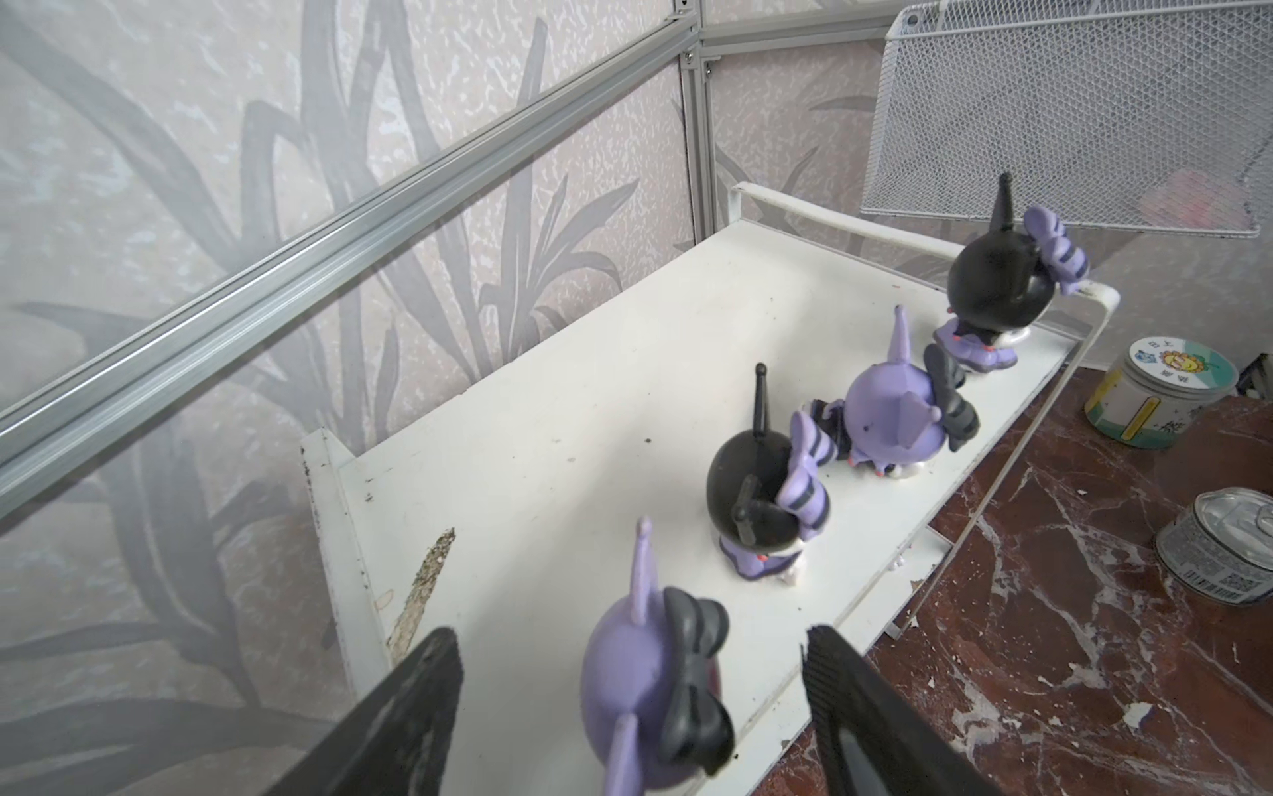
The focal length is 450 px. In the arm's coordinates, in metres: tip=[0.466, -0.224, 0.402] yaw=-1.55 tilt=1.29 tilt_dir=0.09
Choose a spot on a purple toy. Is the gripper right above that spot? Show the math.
Purple toy: pixel (904, 412)
Spot straight below the gripper: (671, 723)
Gap right in the image: about 0.086 m
Gap up in the image: about 0.067 m
Image right, in the arm's axes = (cos(yaw), sin(yaw)) = (cos(-1.55), sin(-1.55)) = (0.021, -1.000)
Image up, in the arm's axes = (-sin(yaw), cos(yaw)) = (1.000, 0.021)
Move = gap right * image right + gap up * image up = 0.086 * (0.021, -1.000) + 0.067 * (1.000, 0.021) = (0.069, -0.085) m
New position = tip + move = (0.466, -0.224) + (0.069, -0.085) = (0.535, -0.309) m
Length of the move = sqrt(0.069^2 + (-0.085)^2) = 0.109 m
Lined up (within 0.02 m)? 0.109 >= 0.02, so no
